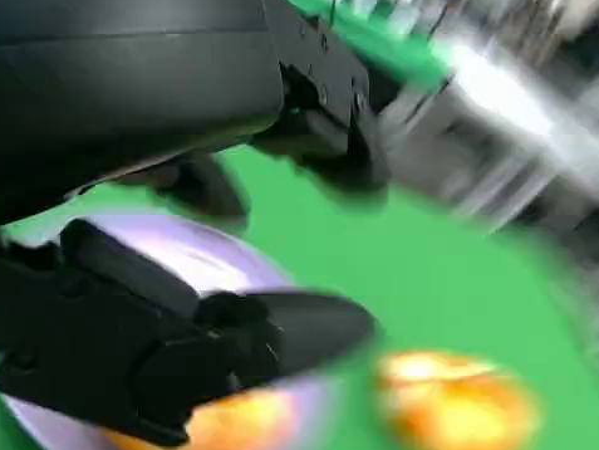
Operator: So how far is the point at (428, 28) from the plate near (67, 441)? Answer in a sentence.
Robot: The distance separating the point at (428, 28) and the plate near (67, 441) is roughly 99.1 centimeters.
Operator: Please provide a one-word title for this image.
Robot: Gripper
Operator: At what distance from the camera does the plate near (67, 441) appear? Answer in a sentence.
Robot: In this image, the depth of the plate near (67, 441) is roughly 21.4 centimeters.
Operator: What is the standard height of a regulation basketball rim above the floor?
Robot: 10 feet (about 3.05 m)
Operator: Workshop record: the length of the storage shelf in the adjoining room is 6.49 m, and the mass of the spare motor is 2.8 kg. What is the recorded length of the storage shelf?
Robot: 6.49 m
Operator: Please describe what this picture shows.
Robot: A dark robotic gripper is positioned above a green surface holding a pale purple plate and blurry orange objects, with a cluttered grey background.
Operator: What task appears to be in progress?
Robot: Moving orange objects, possibly onto a plate
